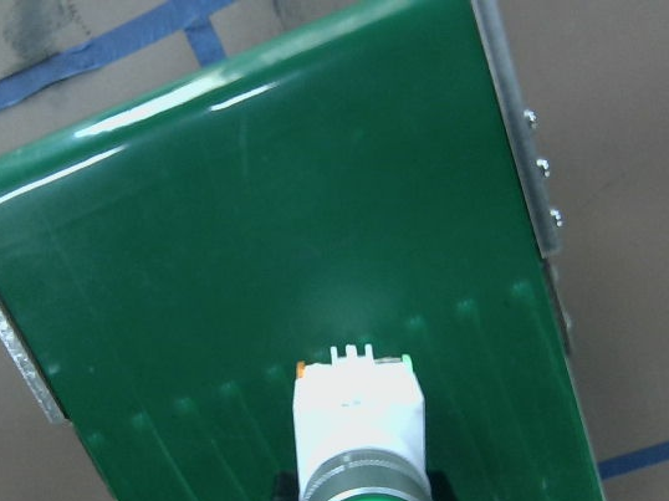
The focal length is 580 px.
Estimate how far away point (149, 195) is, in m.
0.158
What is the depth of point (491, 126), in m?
0.149
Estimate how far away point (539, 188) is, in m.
0.153
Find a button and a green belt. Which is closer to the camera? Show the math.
Button: pixel (357, 423), depth ≈ 13.8 cm
Green belt: pixel (261, 249), depth ≈ 16.2 cm
Comparison: 13.8 < 16.2
Answer: button
